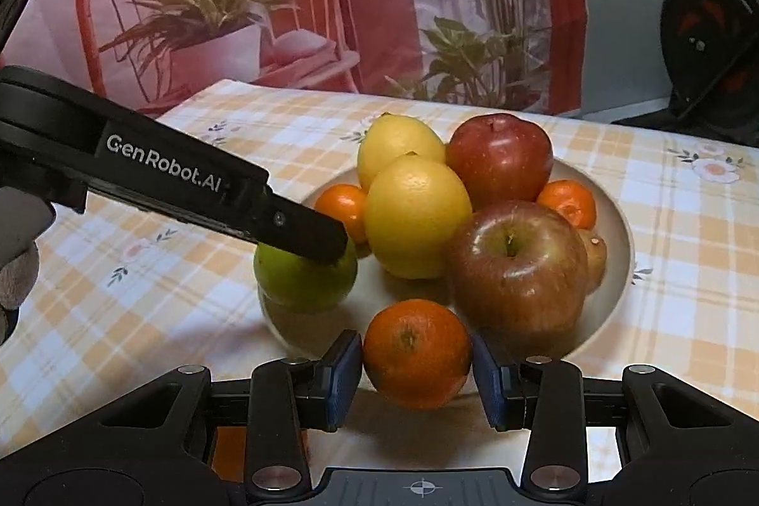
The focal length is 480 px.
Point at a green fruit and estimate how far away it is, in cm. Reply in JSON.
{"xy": [296, 284], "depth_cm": 19.4}
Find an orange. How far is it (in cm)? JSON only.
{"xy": [415, 350], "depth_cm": 13.0}
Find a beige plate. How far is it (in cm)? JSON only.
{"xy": [306, 335], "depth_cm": 22.2}
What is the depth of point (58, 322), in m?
0.268
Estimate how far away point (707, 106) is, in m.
1.107
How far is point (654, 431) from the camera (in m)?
0.062
